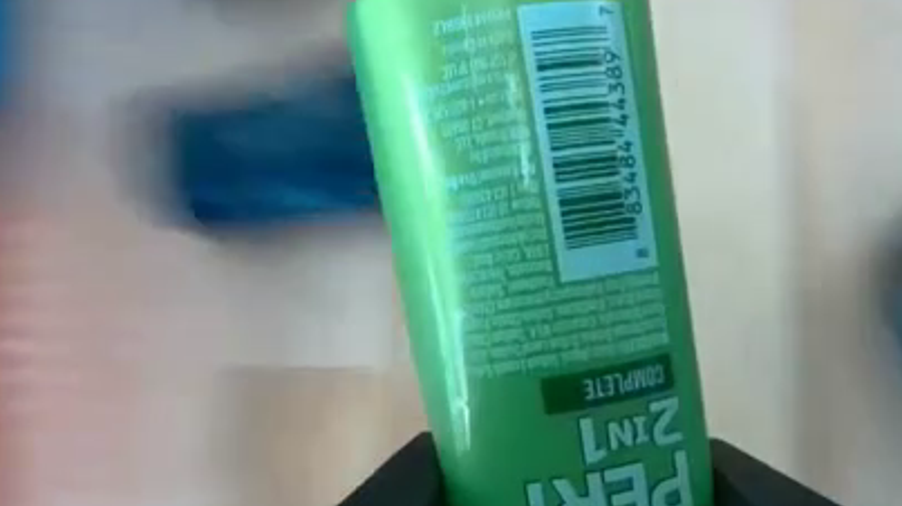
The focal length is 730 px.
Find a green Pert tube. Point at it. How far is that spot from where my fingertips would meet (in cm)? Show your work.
Where the fingertips would meet: at (572, 467), depth ≈ 11.0 cm
Green Pert tube: at (533, 269), depth ≈ 8.1 cm
Forward = object depth - fingertip depth = 8.1 - 11.0 = -2.9 cm
Right of the fingertips ≈ -0.7 cm
Down from the fingertips ≈ -2.7 cm
Straight-line distance = √(forward² + right² + down²) = √((-2.9)² + (-0.7)² + (-2.7)²) = 4.0 cm
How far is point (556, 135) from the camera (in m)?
0.08
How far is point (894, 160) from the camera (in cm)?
16.4
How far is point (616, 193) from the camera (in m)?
0.08
